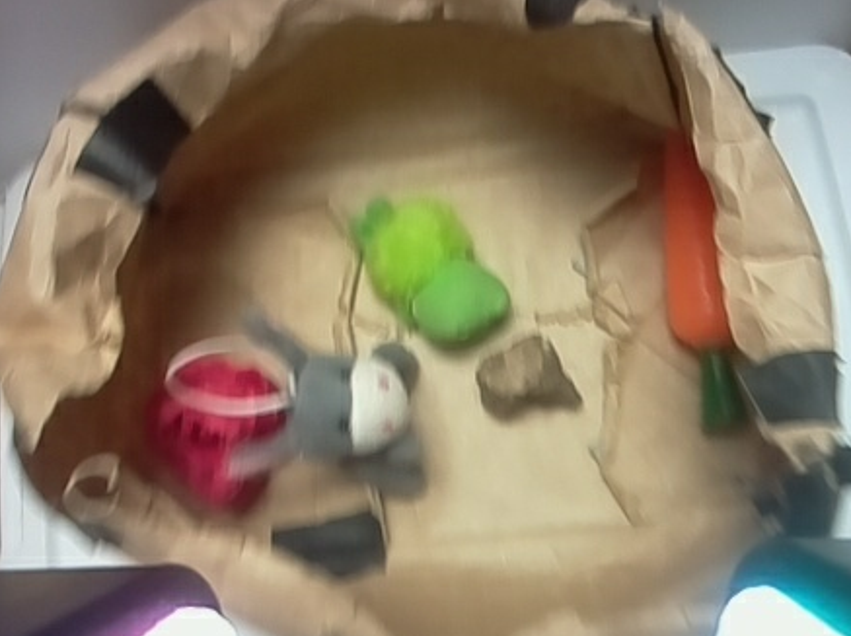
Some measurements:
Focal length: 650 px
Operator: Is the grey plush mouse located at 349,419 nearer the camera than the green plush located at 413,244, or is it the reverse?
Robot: I'd say the grey plush mouse.
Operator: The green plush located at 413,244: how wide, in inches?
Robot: Approximately 1.7 inches.
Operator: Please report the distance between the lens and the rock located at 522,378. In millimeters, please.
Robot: Somewhere near 251 millimeters.
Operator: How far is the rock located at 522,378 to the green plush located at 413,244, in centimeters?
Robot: It's about 7.0 centimeters.
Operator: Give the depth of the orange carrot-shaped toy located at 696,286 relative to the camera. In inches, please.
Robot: Estimated at 9.6 inches.
